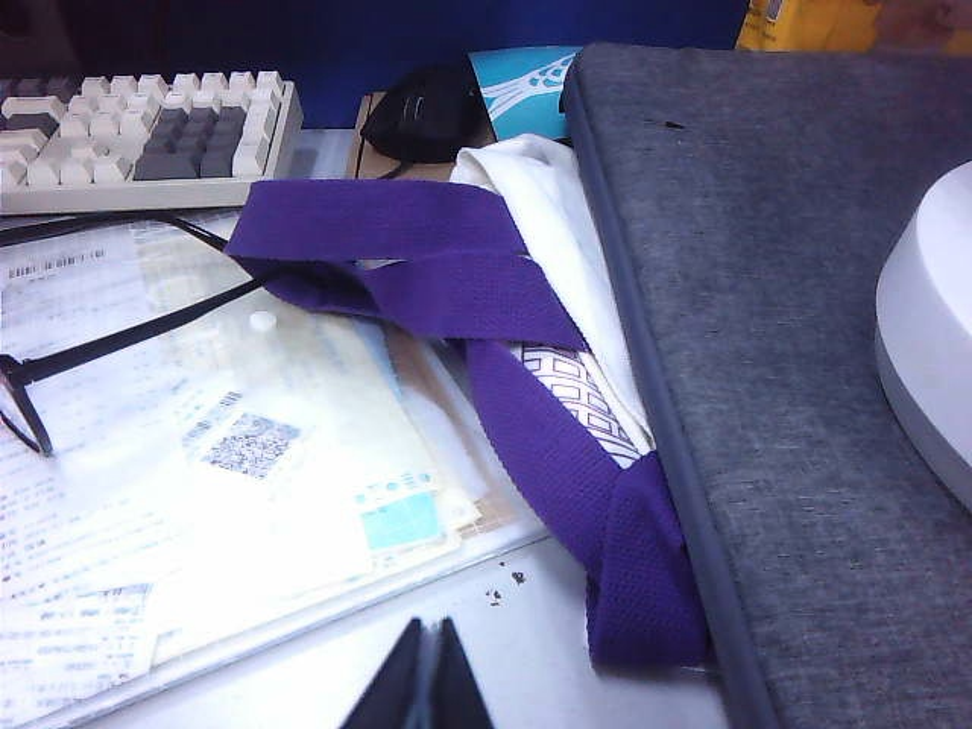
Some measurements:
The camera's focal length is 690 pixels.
The forward distance from the fingertips along the tool axis to the purple strap at (x=460, y=281) is 17.7 centimeters.
